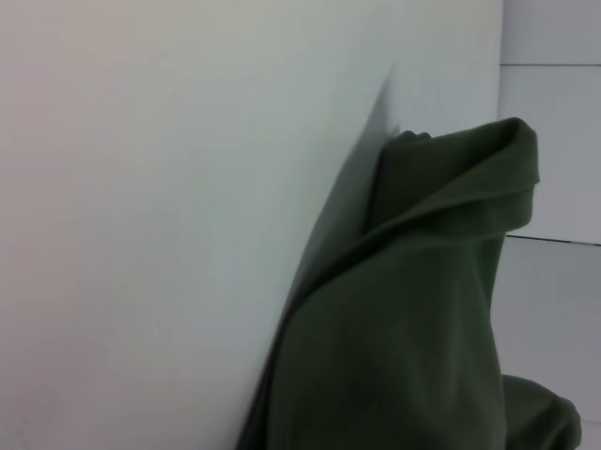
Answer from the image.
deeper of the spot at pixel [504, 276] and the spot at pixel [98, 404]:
spot at pixel [504, 276]
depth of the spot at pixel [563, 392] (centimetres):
94.5
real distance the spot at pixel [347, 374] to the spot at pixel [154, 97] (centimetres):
12.5
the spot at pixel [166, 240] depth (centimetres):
10.7
